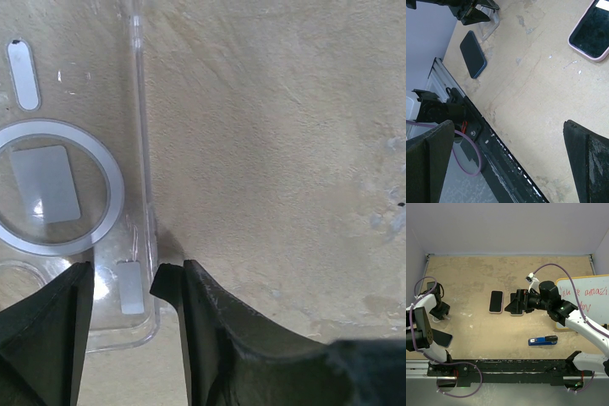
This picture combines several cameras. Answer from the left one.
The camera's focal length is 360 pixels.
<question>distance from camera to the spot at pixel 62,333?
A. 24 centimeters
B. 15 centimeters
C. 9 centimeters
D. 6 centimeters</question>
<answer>C.</answer>
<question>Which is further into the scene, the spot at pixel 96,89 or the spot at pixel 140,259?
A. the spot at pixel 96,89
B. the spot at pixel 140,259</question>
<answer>B.</answer>
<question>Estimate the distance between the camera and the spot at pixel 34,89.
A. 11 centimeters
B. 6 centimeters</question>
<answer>A.</answer>
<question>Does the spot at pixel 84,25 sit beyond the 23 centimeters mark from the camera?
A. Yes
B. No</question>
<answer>B.</answer>
